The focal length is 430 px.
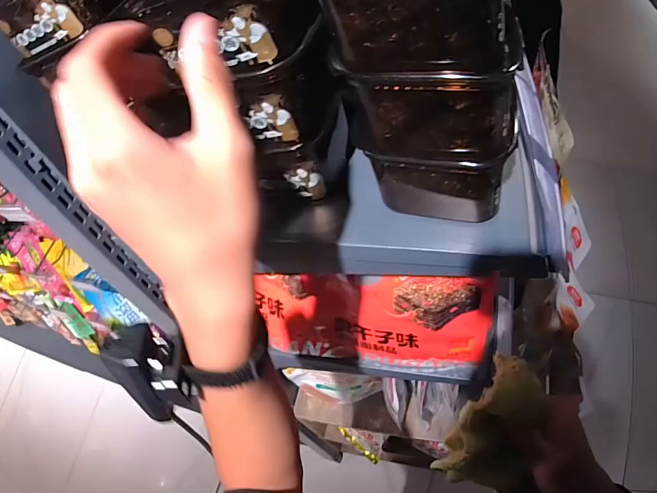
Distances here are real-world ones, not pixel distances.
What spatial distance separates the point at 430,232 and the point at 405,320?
181 mm

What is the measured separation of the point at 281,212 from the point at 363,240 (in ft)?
0.244

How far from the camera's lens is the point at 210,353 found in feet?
0.757

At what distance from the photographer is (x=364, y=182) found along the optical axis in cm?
36.3

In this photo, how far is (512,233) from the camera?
31.2cm

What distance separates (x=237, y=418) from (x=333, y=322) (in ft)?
0.854

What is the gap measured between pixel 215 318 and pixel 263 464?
16.3 cm

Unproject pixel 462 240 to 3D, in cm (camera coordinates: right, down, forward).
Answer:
(10.1, -0.6, 31.4)

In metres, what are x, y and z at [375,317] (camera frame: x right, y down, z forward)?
(0.055, 0.080, 0.490)

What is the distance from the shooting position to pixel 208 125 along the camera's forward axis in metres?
0.175

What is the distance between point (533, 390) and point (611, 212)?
235.5cm

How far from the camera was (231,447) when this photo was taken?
298mm

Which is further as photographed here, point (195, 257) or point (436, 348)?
point (436, 348)

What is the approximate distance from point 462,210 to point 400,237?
0.054m

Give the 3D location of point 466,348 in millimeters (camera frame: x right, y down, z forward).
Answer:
(173, 121, 503)

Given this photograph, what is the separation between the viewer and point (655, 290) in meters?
1.720

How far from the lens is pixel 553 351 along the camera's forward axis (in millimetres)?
651

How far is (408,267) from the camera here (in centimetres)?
32.9

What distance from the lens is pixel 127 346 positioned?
8.78 inches
